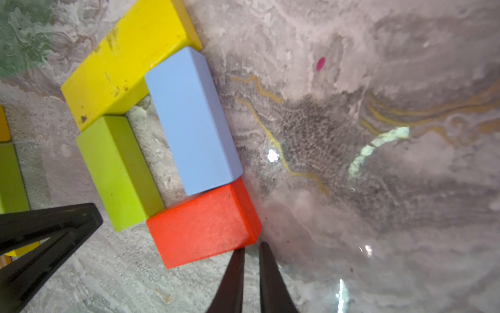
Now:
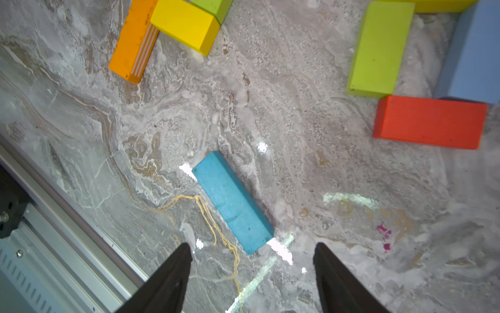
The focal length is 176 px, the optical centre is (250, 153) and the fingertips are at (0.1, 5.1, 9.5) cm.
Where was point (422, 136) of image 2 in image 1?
[196, 253]
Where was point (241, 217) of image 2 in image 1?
out of view
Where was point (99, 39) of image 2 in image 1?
out of view
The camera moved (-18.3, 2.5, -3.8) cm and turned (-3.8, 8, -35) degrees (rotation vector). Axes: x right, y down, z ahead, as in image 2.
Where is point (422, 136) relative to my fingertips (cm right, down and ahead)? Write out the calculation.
Match in image 1: (196, 253)
Lens distortion: small
Corrected for the turn = (196, 253) rotated by (3.8, -8, 35) degrees = (123, 188)
Disparity in x = 123 - 422 = -299 px
Pixels from centre = 123 - 250 = -127 px
Depth = (focal length · move right - pixels from centre · move ahead) / disparity = (176 · (-18.3) - (-127) · (-3.8)) / (-299) = (-3220.8 - 482.6) / (-299) = -3703.4 / (-299) = 12.4 cm
Right of the camera = (x - centre x) · depth / focal length = (422 - 250) · 12.4 / 176 = 12.1 cm
Down from the camera = (y - centre y) · depth / focal length = (136 - 153) · 12.4 / 176 = -1.2 cm
Offset = (right, down, depth) - fingertips = (12.1, -1.2, 12.4) - (0.1, 5.1, 9.5) = (12.0, -6.3, 2.9) cm
Is that point where the fingertips would close? no
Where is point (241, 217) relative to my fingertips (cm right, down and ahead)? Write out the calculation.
Match in image 1: out of view, so can't triangulate
Depth ≈ 15.8 cm
Right of the camera ≈ -0.7 cm
Down from the camera ≈ 5.4 cm
Offset = (right, down, depth) - fingertips = (-0.7, 5.4, 15.8) - (0.1, 5.1, 9.5) = (-0.8, 0.3, 6.3) cm
Is that point where the fingertips would close? no
